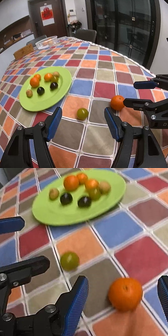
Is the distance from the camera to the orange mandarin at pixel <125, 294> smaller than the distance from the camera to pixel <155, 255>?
yes

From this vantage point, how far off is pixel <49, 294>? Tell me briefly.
The camera is 22.0 cm from pixel <49, 294>.

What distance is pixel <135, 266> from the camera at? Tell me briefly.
20.9 cm or so.

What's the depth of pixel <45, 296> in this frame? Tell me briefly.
About 21.9 cm from the camera.

